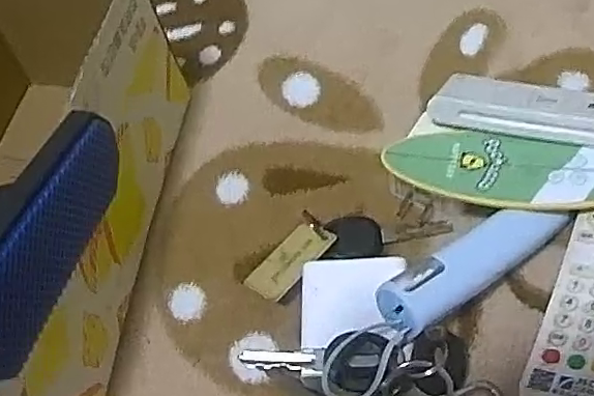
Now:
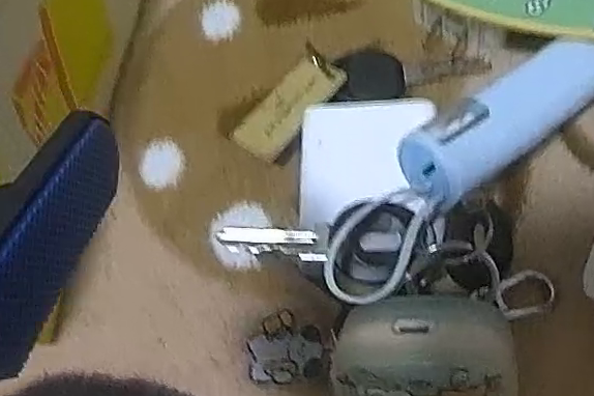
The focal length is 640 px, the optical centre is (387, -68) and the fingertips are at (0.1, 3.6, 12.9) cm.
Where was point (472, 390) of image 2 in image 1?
out of view
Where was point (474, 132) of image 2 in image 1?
[433, 282]
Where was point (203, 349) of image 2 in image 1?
out of view
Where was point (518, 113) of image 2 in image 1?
[469, 267]
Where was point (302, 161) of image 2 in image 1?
[302, 303]
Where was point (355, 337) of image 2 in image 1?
out of view
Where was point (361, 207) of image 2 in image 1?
[349, 336]
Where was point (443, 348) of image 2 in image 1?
out of view
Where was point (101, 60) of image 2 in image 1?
[137, 222]
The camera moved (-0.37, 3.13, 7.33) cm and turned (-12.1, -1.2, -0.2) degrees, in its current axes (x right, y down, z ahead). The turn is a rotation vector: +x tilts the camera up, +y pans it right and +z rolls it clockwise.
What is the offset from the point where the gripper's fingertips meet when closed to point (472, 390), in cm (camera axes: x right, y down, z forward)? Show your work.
Match in image 1: out of view, so can't triangulate
Depth by eye ≈ 14.0 cm
Right of the camera ≈ 2.3 cm
Down from the camera ≈ 12.4 cm
From the fingertips = (right, down, depth) − fingertips = (2.3, 12.4, 14.0) − (0.1, 3.6, 12.9) = (2.2, 8.8, 1.1) cm
Would closing now pinch that exact spot? no
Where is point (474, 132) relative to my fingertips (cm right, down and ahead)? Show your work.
Match in image 1: (433, 282)
Lens distortion: large, but it has little effect on this depth
With the camera's turn undone = (433, 282) rotated by (12.1, 1.2, 0.2) degrees = (441, 123)
Parallax in x = 441 − 474 = -33 px
Pixels from centre = 441 − 387 = 54 px
Depth = (focal length × move right − pixels from centre × move ahead) / parallax = (640 × (-0.37) − 54 × 7.33) / (-33) = (-236.8 − 395.82) / (-33) = -632.62 / (-33) = 19.2 cm
Right of the camera ≈ 2.7 cm
Down from the camera ≈ 6.2 cm
From the fingertips = (right, down, depth) − fingertips = (2.7, 6.2, 19.2) − (0.1, 3.6, 12.9) = (2.6, 2.6, 6.3) cm
Would closing now pinch that exact spot? no
